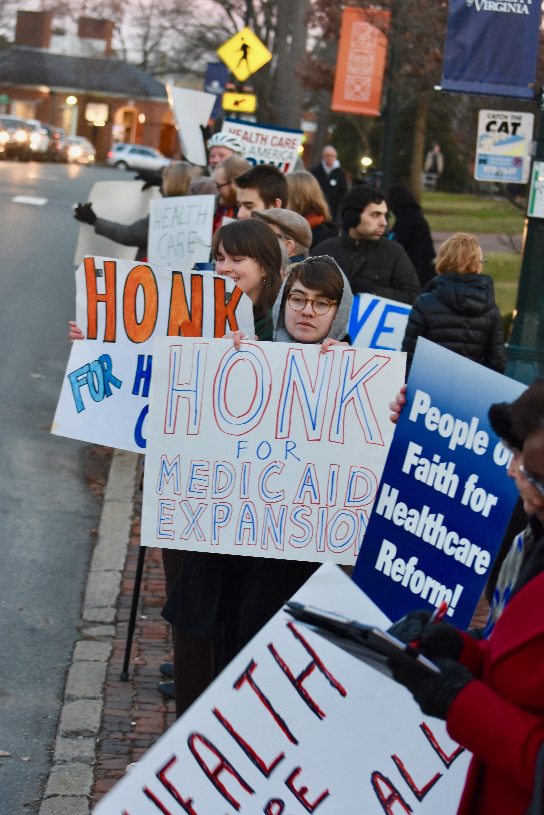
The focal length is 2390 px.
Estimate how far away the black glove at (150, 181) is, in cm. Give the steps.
Edge pixels: (134, 179), (162, 179)
Actual size: about 17.3 cm
Size in the image = 162 - 134 = 28 px
Distance from the camera = focal length * actual size / size in the image = 2390 * 17.3 / 28 = 1476.7 cm
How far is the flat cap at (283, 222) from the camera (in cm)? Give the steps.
Edge pixels: (251, 211), (309, 247)
Actual size: about 27.1 cm
Size in the image = sqrt((309 - 251)^2 + (247 - 211)^2) = 68 px
Distance from the camera = focal length * actual size / size in the image = 2390 * 27.1 / 68 = 952.5 cm
